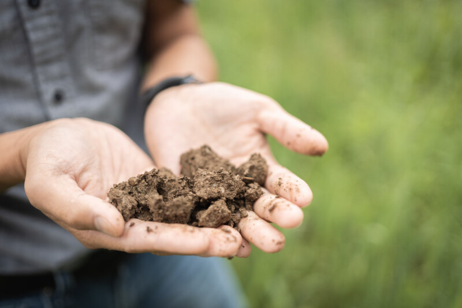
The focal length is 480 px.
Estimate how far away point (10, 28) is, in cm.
32.4
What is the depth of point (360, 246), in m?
0.463
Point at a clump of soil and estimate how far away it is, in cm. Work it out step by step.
Position in the image: (193, 190)
Edges: (111, 202), (264, 180)
Size in pixels = √((264 − 111)² + (202 − 180)²) = 155 px
Actual size ≈ 10.5 cm
Distance from the camera = focal length × actual size ÷ size in pixels = 480 × 10.5 ÷ 155 = 32.5 cm
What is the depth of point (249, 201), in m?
0.331
